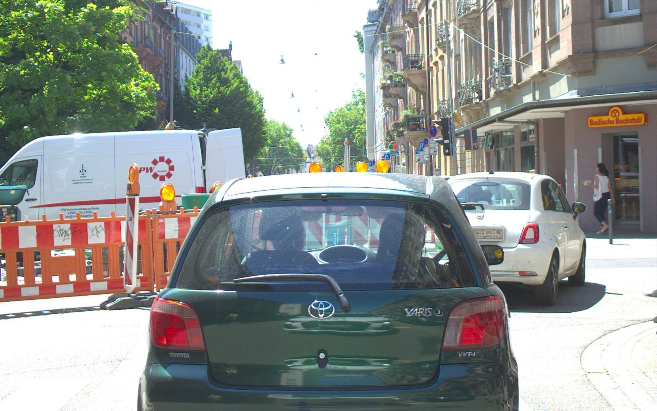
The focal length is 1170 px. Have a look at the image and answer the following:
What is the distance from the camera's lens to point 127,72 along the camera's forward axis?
1352 inches

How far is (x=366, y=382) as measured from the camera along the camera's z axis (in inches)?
180

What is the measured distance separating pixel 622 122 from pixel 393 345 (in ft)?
80.0

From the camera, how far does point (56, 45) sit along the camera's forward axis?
1371 inches

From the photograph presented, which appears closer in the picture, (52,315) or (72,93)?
(52,315)

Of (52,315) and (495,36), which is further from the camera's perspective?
(495,36)

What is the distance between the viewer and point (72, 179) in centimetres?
2512

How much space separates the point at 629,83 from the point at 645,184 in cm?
243

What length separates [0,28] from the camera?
39.3m

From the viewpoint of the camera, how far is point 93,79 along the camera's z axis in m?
34.8

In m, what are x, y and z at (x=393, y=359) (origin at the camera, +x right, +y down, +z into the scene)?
(0.26, 0.61, 4.58)

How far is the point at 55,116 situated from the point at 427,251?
29.4 m

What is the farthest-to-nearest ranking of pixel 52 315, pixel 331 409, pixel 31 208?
pixel 31 208 → pixel 52 315 → pixel 331 409

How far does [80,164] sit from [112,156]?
0.71 m

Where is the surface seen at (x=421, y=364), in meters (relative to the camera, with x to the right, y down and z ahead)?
(0.37, 0.63, 4.56)

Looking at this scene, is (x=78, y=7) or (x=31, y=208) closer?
(x=31, y=208)

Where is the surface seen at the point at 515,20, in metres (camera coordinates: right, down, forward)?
(6.47, -6.12, 40.08)

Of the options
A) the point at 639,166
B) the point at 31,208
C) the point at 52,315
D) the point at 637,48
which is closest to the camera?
the point at 52,315

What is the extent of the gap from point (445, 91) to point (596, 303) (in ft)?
165

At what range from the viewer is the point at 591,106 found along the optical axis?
27.6 meters

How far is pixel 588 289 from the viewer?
49.6 ft

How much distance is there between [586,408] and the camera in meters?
7.60

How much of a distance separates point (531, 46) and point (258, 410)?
33235mm
